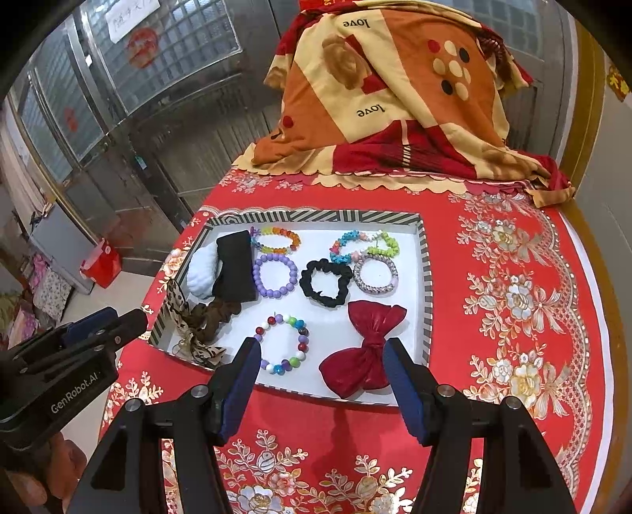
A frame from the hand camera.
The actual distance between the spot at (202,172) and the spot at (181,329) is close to 86.6 centimeters.
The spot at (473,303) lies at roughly 24.8 centimeters from the camera.
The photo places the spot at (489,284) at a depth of 25.5 centimeters.
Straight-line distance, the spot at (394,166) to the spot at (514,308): 31.8 centimeters.
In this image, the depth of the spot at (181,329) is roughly 27.7 centimeters.
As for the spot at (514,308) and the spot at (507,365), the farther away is the spot at (514,308).
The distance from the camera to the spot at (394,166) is 40.3 centimeters.
